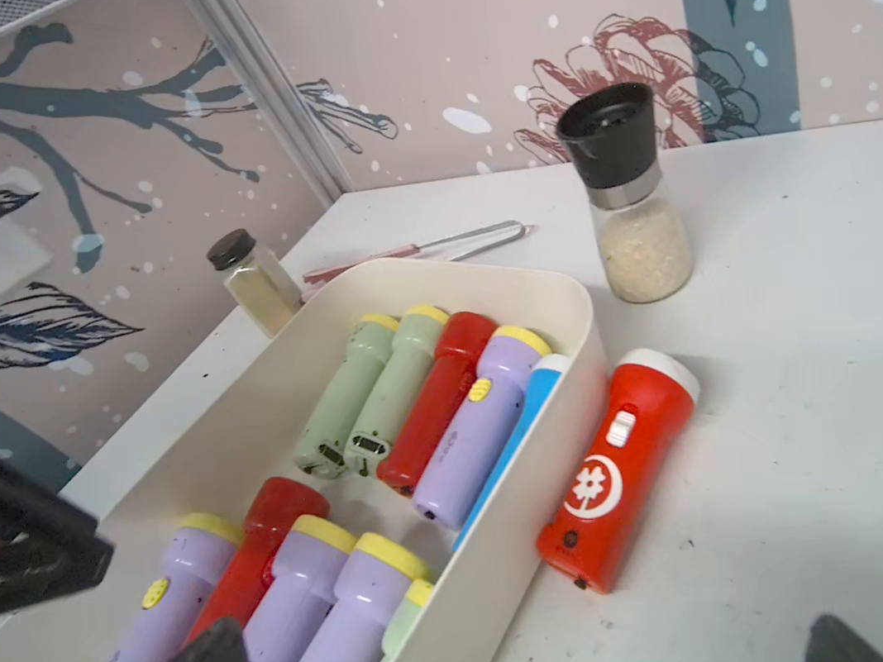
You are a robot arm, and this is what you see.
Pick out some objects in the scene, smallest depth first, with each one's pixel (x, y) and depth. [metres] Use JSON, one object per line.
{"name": "red flashlight", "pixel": [653, 396], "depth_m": 0.292}
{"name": "purple flashlight", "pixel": [456, 472], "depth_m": 0.311}
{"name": "red flashlight", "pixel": [246, 578], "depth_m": 0.319}
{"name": "small glass spice jar", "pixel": [609, 136], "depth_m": 0.323}
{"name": "red flashlight", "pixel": [465, 335], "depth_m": 0.384}
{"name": "small glass spice jar", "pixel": [257, 280], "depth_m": 0.525}

